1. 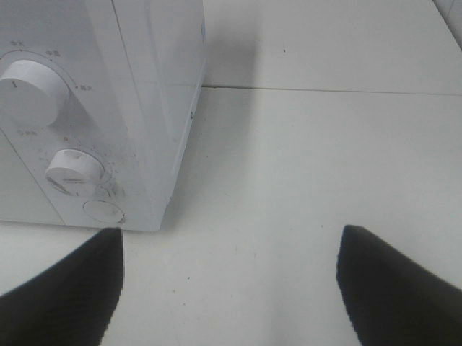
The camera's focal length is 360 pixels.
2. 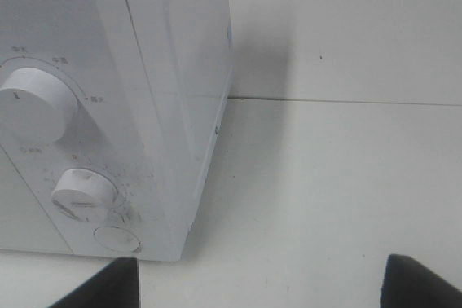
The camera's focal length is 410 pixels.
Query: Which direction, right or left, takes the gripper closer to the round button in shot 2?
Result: left
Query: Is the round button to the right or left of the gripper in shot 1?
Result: left
